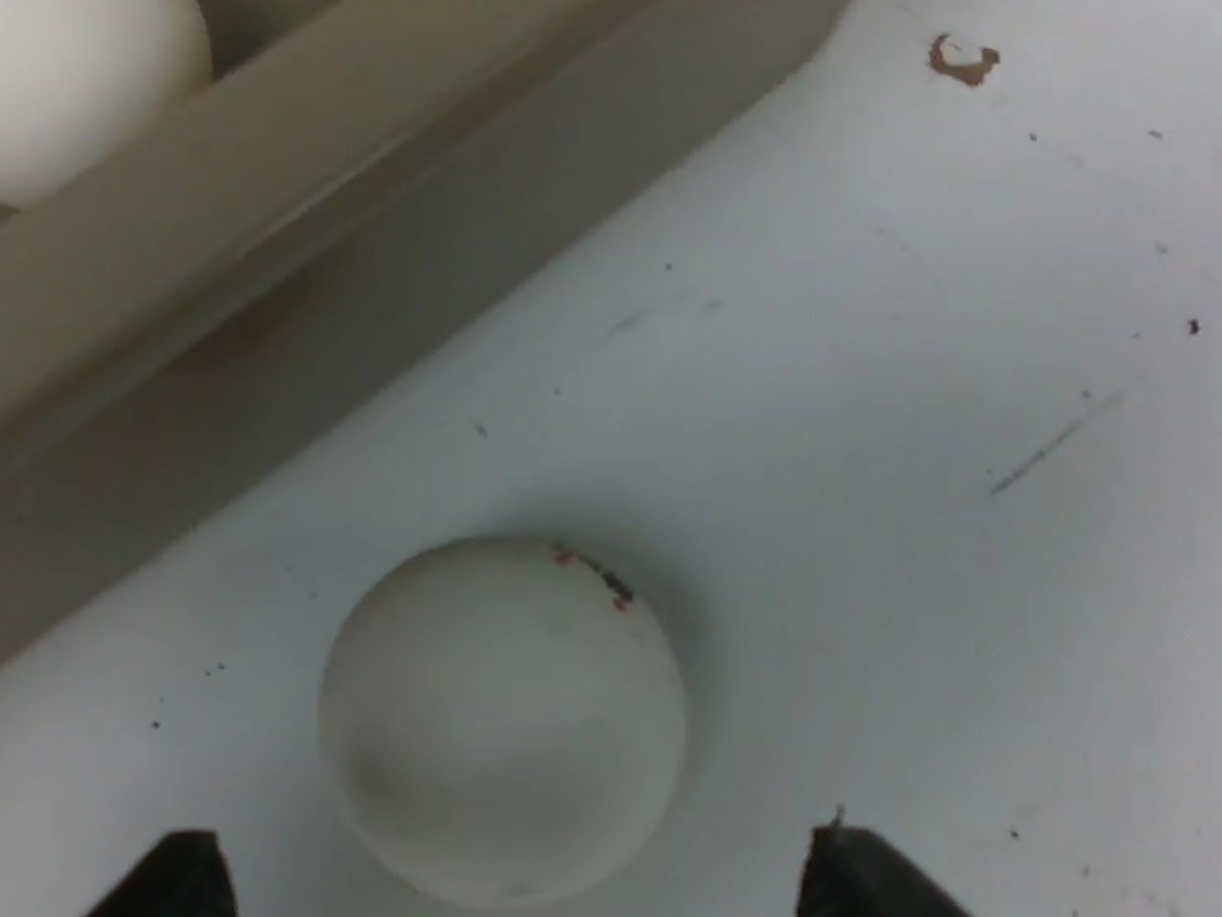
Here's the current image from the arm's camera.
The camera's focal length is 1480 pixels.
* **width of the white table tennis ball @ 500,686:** 3.8 centimeters
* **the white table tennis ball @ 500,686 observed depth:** 14.9 centimeters
